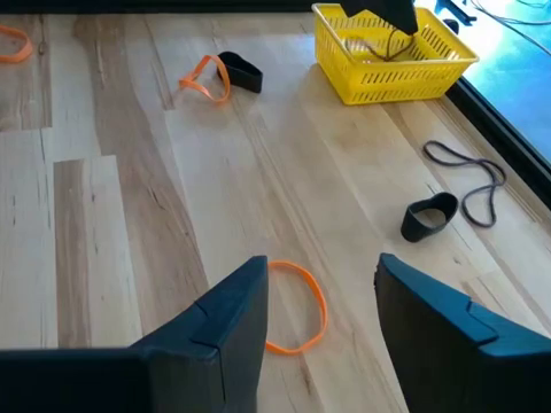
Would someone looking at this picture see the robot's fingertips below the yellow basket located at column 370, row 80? yes
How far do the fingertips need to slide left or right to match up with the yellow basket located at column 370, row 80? 6.4 centimetres right
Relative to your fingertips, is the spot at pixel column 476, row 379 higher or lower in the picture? lower
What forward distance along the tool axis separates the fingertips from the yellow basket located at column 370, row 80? 28.6 centimetres
